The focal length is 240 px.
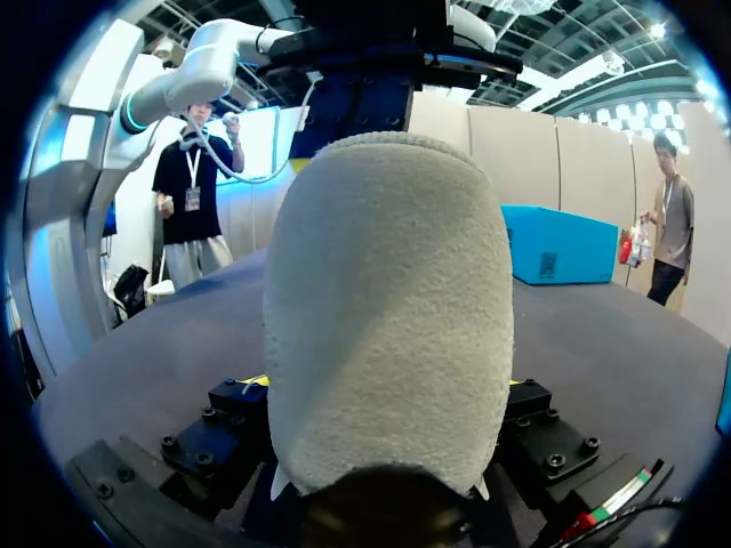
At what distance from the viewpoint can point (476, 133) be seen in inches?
63.53

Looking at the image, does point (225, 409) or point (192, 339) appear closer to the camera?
point (225, 409)

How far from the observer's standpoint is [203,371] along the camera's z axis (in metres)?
0.146

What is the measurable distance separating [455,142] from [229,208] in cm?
199.4

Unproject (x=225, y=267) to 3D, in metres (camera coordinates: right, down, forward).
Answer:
(-0.366, -0.031, 0.479)

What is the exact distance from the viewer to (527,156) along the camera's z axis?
1515 millimetres

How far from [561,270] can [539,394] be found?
425 mm

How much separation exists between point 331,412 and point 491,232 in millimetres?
58

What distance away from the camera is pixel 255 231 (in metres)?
1.837

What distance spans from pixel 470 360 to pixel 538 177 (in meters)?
2.130

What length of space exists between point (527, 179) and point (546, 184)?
182 millimetres

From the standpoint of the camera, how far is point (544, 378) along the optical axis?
146 mm

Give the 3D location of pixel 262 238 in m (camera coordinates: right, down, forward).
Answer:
(-1.024, -0.369, 1.859)

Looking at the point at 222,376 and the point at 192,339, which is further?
the point at 192,339

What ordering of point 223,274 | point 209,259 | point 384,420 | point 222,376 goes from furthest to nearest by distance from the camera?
point 209,259 → point 223,274 → point 222,376 → point 384,420

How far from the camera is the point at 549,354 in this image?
0.176 m

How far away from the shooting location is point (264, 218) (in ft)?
5.976

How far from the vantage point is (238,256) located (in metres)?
1.873

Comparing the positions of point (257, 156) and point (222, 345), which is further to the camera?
point (257, 156)

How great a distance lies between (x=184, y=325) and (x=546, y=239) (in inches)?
21.99

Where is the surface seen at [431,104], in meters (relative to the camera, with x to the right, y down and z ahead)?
(0.377, -1.347, 1.445)

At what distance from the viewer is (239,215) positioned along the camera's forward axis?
1784 mm

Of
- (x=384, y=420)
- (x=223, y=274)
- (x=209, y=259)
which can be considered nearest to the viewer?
(x=384, y=420)
